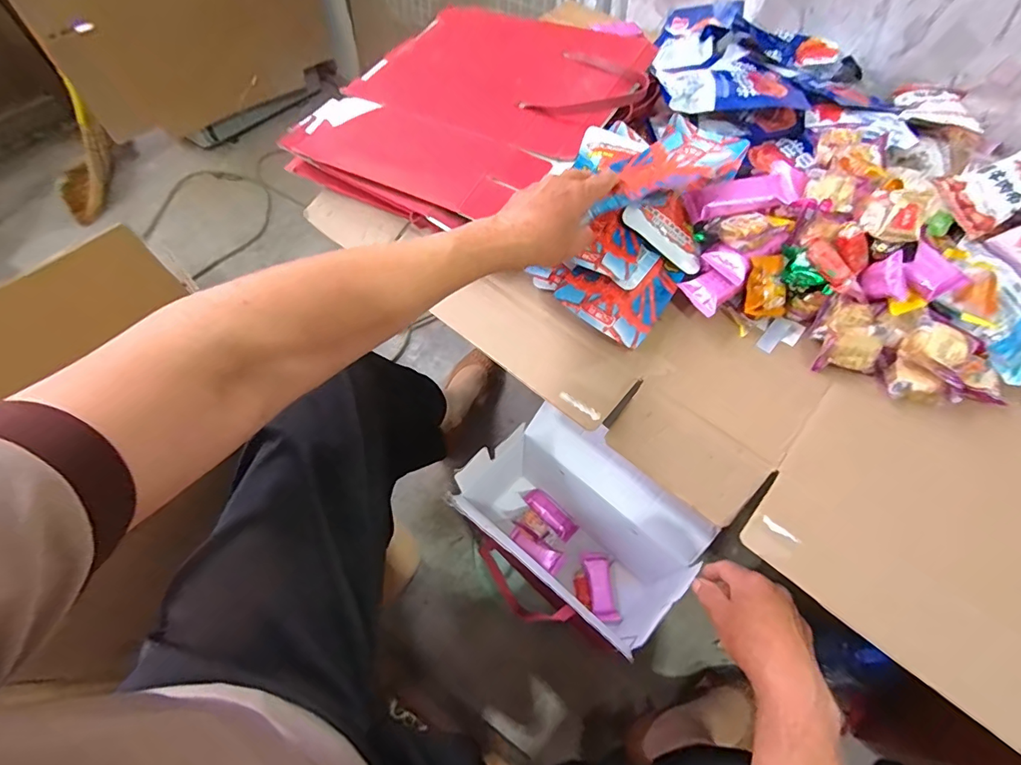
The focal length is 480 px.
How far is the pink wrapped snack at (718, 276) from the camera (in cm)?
47.5
